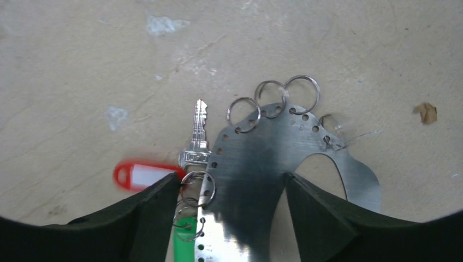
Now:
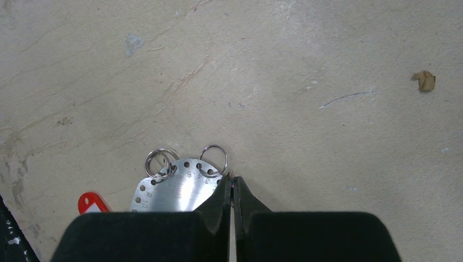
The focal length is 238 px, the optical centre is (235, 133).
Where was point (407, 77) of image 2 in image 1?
[408, 111]
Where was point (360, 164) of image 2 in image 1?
[376, 202]
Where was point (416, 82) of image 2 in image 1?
[418, 114]
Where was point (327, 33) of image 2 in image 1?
[323, 77]
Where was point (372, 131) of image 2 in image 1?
[383, 170]
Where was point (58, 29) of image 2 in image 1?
[23, 112]
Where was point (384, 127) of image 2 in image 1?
[394, 164]
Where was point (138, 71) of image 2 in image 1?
[129, 146]
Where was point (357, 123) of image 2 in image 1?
[368, 164]
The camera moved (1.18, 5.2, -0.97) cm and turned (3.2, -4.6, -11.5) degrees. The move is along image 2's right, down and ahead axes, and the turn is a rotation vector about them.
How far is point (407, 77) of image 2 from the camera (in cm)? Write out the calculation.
Match in image 1: (408, 111)
Lens distortion: small
Corrected for the turn = (408, 111) rotated by (-3.2, 4.6, 11.5) degrees = (439, 162)
Parallax in y = 162 − 77 = 85 px
Pixels from centre = 162 − 133 = 29 px
Depth = (focal length × move down − pixels from centre × move ahead) / parallax = (238 × 5.2 − 29 × (-0.97)) / 85 = (1237.6 − (-28.13)) / 85 = 1265.73 / 85 = 14.9 cm
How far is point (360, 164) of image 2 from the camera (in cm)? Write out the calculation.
Match in image 1: (376, 202)
Lens distortion: small
Corrected for the turn = (376, 202) rotated by (-3.2, 4.6, 11.5) degrees = (387, 252)
Parallax in y = 252 − 164 = 88 px
Pixels from centre = 252 − 133 = 119 px
Depth = (focal length × move down − pixels from centre × move ahead) / parallax = (238 × 5.2 − 119 × (-0.97)) / 88 = (1237.6 − (-115.43)) / 88 = 1353.03 / 88 = 15.4 cm
